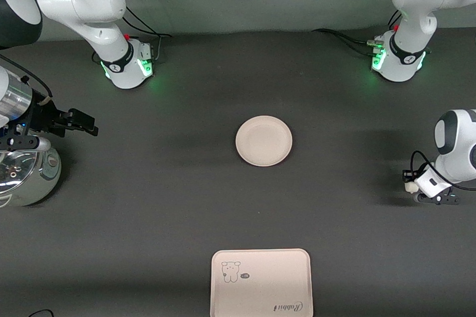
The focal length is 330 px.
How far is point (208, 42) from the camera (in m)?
1.33
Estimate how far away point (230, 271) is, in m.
1.01
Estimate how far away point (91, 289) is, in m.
1.01
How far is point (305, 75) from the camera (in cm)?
124.5
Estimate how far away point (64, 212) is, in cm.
110.8
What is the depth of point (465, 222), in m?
1.03
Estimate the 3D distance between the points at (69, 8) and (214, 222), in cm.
75.4
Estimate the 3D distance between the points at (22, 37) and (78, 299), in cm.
78.8
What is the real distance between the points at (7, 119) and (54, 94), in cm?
80.9
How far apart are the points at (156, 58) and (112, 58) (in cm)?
21.1
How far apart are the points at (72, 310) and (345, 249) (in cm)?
85.4
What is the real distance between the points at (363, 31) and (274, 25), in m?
0.36
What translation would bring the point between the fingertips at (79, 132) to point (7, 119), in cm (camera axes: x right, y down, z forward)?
-2.7, 0.3, -18.7
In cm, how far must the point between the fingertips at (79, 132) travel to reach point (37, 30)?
28.2
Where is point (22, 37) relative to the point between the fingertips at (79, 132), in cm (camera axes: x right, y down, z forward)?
5.0, -11.2, -25.8
